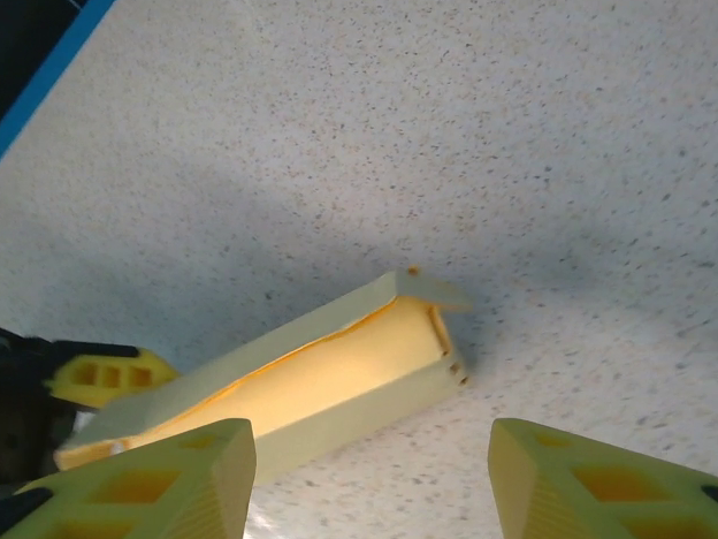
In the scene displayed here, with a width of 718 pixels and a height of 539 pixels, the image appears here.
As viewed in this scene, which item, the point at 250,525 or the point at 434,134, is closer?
the point at 250,525

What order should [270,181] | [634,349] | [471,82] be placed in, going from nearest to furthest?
[634,349]
[471,82]
[270,181]

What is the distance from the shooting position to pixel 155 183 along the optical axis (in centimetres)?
44.1

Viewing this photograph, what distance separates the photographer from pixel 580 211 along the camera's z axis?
287mm

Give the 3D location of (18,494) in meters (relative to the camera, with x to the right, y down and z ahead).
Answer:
(-0.048, 0.032, 0.064)

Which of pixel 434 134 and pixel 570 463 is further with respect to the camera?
pixel 434 134

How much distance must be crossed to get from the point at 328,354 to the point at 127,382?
0.360 feet

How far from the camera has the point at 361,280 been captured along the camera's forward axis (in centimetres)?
32.6

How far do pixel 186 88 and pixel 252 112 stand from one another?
0.10 metres

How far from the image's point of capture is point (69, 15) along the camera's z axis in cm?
62.9

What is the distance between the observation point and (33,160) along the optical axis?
1.747ft

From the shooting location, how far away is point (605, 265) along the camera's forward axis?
271 mm

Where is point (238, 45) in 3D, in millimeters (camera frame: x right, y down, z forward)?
(-125, -233, 469)

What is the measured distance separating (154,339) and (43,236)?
21.4cm

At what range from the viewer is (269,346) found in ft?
0.57

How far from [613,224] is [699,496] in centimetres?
25.2

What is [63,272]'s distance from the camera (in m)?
0.45

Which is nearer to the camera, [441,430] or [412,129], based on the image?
[441,430]

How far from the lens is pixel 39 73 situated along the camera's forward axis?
24.33 inches

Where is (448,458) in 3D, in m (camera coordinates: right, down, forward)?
(0.053, 0.112, 0.265)

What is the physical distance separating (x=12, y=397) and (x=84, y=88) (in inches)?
19.04

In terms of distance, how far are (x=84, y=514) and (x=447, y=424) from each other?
0.24 metres

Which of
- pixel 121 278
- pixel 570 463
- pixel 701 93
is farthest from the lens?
pixel 121 278
